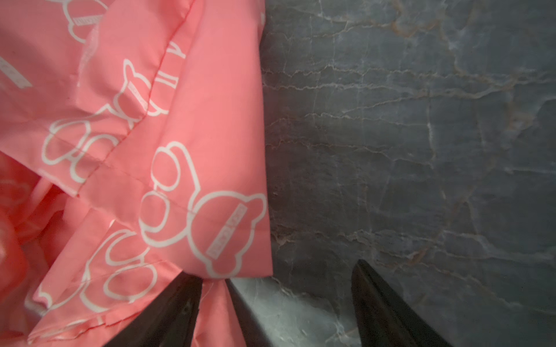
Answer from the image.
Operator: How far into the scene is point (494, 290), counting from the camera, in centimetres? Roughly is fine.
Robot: Estimated at 9 cm.
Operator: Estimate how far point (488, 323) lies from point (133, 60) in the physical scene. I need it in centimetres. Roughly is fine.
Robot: I get 22 cm.
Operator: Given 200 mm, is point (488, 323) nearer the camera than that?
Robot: Yes
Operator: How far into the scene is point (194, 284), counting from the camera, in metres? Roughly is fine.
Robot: It's about 0.09 m away.
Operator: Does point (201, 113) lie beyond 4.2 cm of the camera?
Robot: Yes
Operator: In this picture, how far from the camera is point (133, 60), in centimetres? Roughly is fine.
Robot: About 12 cm.
